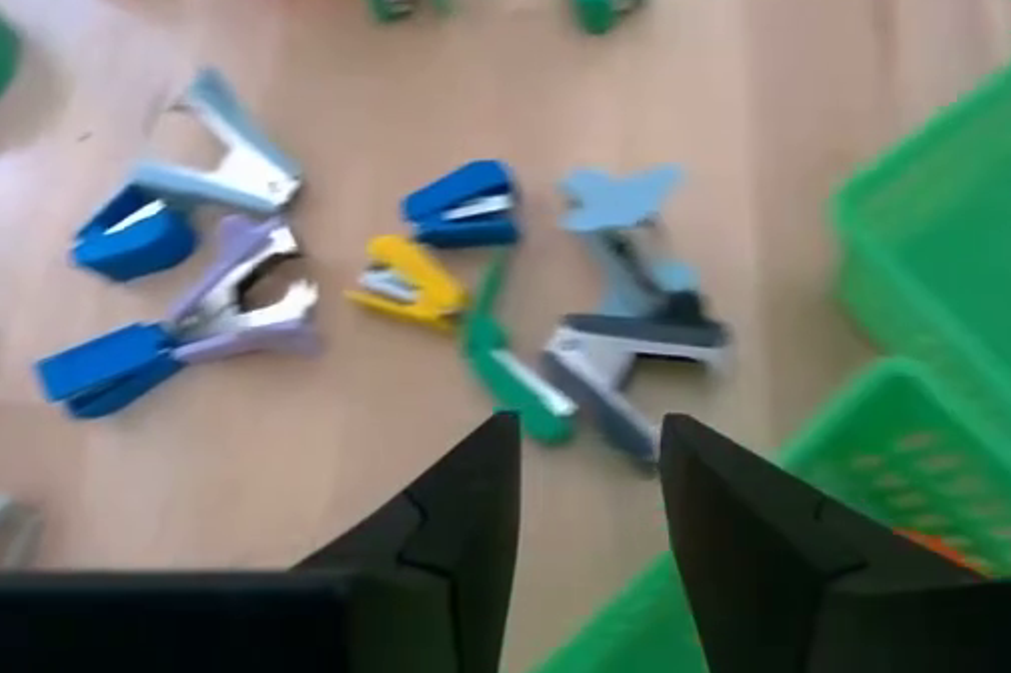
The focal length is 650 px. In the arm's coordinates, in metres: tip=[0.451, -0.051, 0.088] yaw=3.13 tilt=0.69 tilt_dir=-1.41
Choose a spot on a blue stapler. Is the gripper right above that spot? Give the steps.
Blue stapler: pixel (457, 213)
Where the gripper would land: (614, 491)
Offset right in the image: about -0.050 m
Offset up in the image: about 0.090 m
Image right, in the arm's axes = (cos(yaw), sin(yaw)) = (cos(3.13), sin(3.13)) = (-1.000, 0.012)
Image up, in the arm's axes = (-sin(yaw), cos(yaw)) = (-0.012, -1.000)
Move = offset right * image right + offset up * image up = -0.050 * (-1.000, 0.012) + 0.090 * (-0.012, -1.000) = (0.049, -0.091) m
Target = tip + move = (0.451, -0.051) + (0.049, -0.091) = (0.500, -0.142) m
Distance to move = sqrt(0.049^2 + (-0.091)^2) = 0.103 m
Lined up (within 0.02 m)? 0.103 >= 0.02, so no
